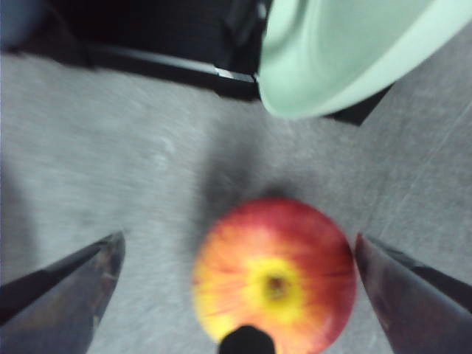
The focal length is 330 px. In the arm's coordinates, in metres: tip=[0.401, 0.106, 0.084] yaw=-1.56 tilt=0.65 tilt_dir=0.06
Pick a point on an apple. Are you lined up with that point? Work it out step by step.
Apple: at (274, 276)
Spot straight below the gripper: (241, 240)
Error right in the picture ~ 0.014 m
Error up in the picture ~ -0.014 m
Picture right, in the arm's axes = (cos(yaw), sin(yaw)) = (cos(-1.56), sin(-1.56)) = (0.011, -1.000)
Picture up, in the arm's axes = (-sin(yaw), cos(yaw)) = (1.000, 0.011)
Move = error right * picture right + error up * picture up = 0.014 * (0.011, -1.000) + (-0.014) * (1.000, 0.011) = (-0.014, -0.014) m
Target = tip + move = (0.401, 0.106) + (-0.014, -0.014) = (0.387, 0.092) m
Length of the move = sqrt((-0.014)**2 + (-0.014)**2) = 0.01980 m
Lined up (within 0.02 m)? 0.01980 < 0.02, so yes
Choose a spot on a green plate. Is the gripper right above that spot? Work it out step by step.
Green plate: at (346, 51)
Spot straight below the gripper: (241, 240)
Error right in the picture ~ 0.043 m
Error up in the picture ~ 0.075 m
Picture right, in the arm's axes = (cos(yaw), sin(yaw)) = (cos(-1.56), sin(-1.56)) = (0.011, -1.000)
Picture up, in the arm's axes = (-sin(yaw), cos(yaw)) = (1.000, 0.011)
Move = error right * picture right + error up * picture up = 0.043 * (0.011, -1.000) + 0.075 * (1.000, 0.011) = (0.075, -0.042) m
Target = tip + move = (0.401, 0.106) + (0.075, -0.042) = (0.476, 0.064) m
Length of the move = sqrt(0.075**2 + (-0.042)**2) = 0.086 m
Lined up (within 0.02 m)? 0.086 >= 0.02, so no
